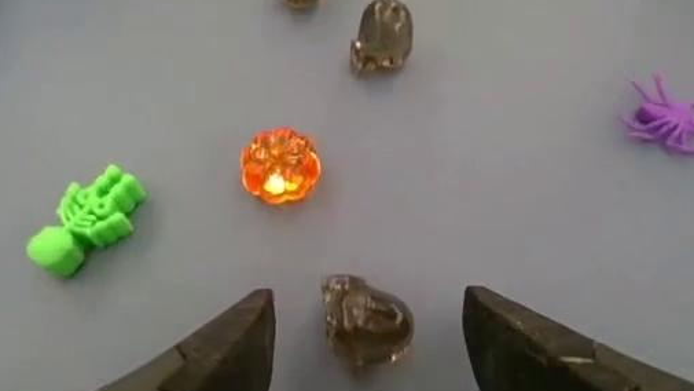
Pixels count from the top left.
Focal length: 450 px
### Suppose the robot spins its wrist half a turn around the camera's viewing axis. Would the orange pumpkin then appear left or right of the purple spider?
Right.

### Relative to the purple spider, is the camera's pointing error a leftward one?
Yes.

